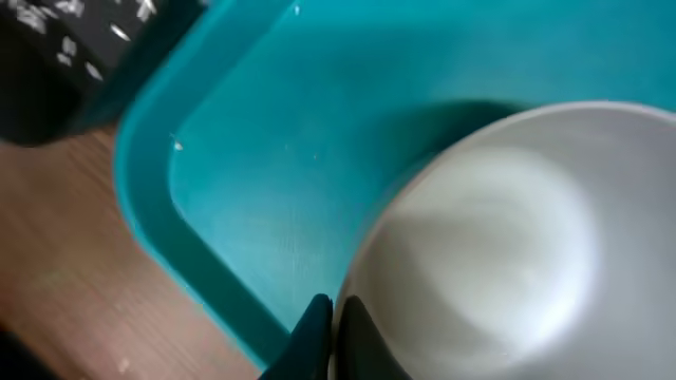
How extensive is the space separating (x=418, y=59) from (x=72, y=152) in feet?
0.553

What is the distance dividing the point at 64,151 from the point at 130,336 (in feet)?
0.337

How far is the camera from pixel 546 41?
0.126 metres

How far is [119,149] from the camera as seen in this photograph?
0.141 m

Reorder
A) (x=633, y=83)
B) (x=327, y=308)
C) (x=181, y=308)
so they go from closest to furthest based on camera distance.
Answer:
1. (x=327, y=308)
2. (x=633, y=83)
3. (x=181, y=308)

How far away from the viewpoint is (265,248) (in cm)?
16.0

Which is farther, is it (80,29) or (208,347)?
(208,347)

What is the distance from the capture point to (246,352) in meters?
0.157

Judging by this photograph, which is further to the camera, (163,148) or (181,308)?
(181,308)

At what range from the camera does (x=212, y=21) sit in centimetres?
12.4

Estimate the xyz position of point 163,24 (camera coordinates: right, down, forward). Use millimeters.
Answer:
(-56, -54, 111)

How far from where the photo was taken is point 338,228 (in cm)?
15.3

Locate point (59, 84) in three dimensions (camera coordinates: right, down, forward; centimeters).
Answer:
(-12.2, -4.6, 15.0)

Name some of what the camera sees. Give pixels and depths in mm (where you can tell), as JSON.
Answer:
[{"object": "teal tray", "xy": [264, 137], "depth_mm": 149}, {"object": "grey-white bowl", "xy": [496, 243]}]

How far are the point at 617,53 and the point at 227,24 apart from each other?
0.470 feet

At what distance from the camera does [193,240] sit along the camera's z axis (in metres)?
0.163

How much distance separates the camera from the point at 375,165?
0.145m

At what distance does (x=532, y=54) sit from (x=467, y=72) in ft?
0.079
